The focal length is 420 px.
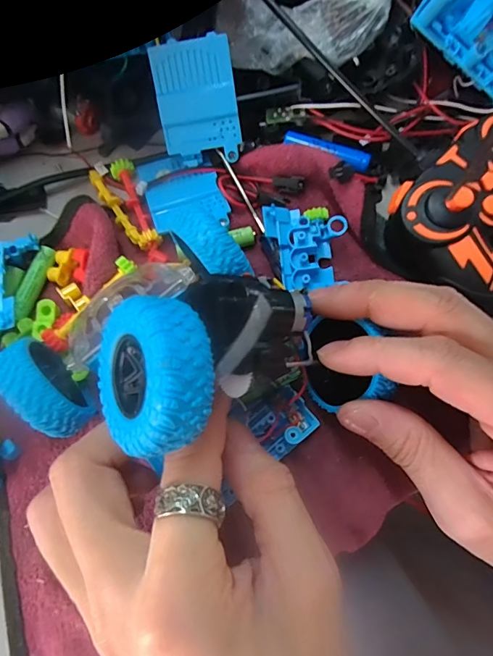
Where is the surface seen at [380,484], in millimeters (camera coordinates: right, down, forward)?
(65, 76, 202)

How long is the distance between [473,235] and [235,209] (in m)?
0.122

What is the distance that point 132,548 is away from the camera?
0.133 m

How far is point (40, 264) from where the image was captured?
0.738 feet

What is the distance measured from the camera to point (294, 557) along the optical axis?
13.9cm

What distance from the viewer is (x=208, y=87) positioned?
0.738 feet

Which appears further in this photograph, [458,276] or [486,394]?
[458,276]

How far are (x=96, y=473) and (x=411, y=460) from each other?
11.9 cm

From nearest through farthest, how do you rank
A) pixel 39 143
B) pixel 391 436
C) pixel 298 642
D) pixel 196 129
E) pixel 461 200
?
pixel 298 642
pixel 391 436
pixel 461 200
pixel 196 129
pixel 39 143

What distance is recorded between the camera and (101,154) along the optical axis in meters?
0.257

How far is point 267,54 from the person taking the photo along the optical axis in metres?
0.245

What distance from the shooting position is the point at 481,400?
5.58 inches

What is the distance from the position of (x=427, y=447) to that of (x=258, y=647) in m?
0.092

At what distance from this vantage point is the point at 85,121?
0.250m

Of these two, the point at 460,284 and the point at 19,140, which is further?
the point at 19,140

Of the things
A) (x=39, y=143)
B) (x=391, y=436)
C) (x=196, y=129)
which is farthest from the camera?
(x=39, y=143)

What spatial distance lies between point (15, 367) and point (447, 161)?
0.734ft

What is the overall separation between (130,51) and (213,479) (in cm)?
23.7

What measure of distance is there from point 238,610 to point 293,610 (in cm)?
2.5

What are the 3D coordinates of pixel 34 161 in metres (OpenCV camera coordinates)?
(-0.130, -0.103, 0.256)

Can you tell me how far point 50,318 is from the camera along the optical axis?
21.8 cm

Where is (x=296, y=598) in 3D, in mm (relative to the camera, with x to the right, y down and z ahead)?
(16, 87, 134)

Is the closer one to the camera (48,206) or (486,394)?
(486,394)
